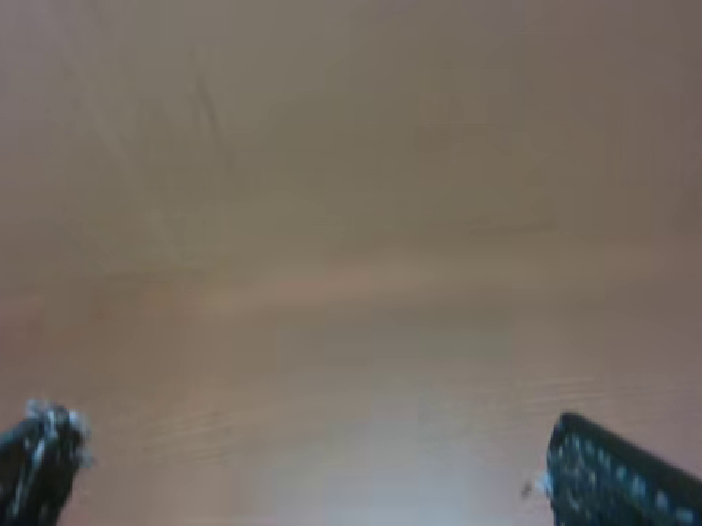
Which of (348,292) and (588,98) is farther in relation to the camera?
(348,292)

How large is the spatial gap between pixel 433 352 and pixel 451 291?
0.107 m

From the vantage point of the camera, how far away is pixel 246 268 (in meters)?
0.755

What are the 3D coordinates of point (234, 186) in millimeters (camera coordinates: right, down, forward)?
(-160, -106, 643)

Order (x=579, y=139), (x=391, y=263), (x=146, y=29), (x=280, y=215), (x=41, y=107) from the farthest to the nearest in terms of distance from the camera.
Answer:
(x=391, y=263) → (x=280, y=215) → (x=579, y=139) → (x=41, y=107) → (x=146, y=29)

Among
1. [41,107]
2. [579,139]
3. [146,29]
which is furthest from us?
[579,139]

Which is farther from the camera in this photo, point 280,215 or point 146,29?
point 280,215

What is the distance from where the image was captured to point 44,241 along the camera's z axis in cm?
70.1

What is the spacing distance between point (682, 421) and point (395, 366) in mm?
315

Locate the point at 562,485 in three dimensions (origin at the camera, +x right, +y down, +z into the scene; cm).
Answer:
(4.1, 4.3, 9.4)

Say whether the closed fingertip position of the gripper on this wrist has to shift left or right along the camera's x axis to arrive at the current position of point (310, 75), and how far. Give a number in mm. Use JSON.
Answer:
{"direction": "left", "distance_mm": 40}

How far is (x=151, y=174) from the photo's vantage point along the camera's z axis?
0.624 metres

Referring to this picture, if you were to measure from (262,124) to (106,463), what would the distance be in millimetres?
466

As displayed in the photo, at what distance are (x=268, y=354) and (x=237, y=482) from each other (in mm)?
173

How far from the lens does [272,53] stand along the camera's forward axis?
51.6 centimetres

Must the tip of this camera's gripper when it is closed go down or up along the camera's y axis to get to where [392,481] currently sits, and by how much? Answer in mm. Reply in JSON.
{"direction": "down", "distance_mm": 205}

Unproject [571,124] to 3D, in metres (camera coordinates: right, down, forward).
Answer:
(0.268, -0.169, 0.594)

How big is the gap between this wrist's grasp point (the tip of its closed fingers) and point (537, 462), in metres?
0.505

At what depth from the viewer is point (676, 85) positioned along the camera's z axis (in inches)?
22.12

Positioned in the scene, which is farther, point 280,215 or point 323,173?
point 280,215

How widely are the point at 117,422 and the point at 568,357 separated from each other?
58.4 cm

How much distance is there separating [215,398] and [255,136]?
0.344 metres

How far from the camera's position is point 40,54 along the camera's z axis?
0.504 metres

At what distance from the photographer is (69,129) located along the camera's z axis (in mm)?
570

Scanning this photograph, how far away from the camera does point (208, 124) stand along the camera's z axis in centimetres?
57.5

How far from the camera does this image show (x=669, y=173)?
0.650 meters

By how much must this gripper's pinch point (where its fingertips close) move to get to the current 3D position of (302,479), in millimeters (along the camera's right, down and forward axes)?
(-50, 211, 439)
